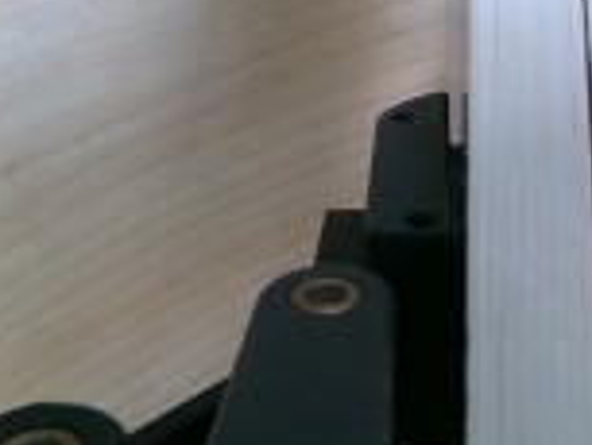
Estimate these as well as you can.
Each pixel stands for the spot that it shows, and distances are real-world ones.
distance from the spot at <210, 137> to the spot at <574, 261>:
17.2 cm
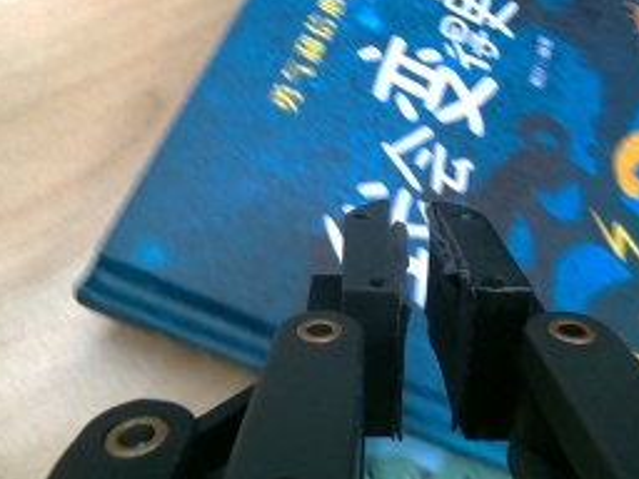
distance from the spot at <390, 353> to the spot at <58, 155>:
11.9 cm
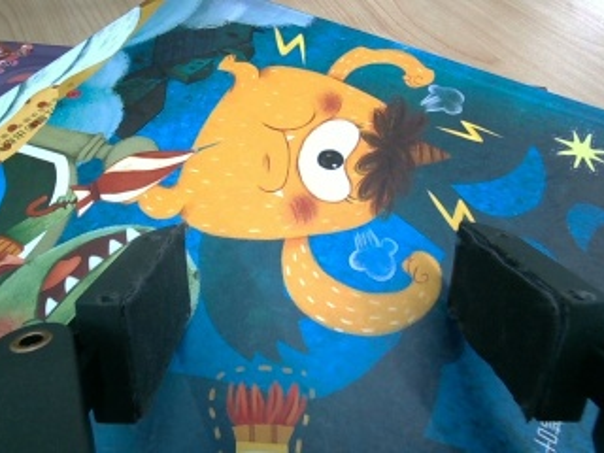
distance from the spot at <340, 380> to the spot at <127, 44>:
15.8 cm
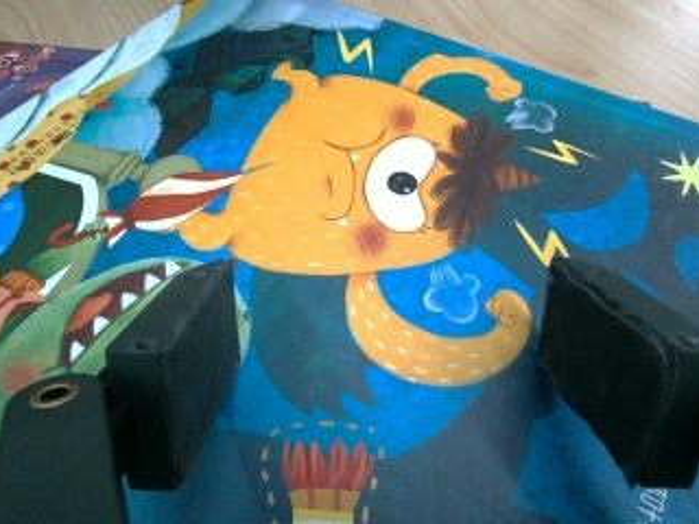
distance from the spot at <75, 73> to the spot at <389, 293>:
13.8 cm
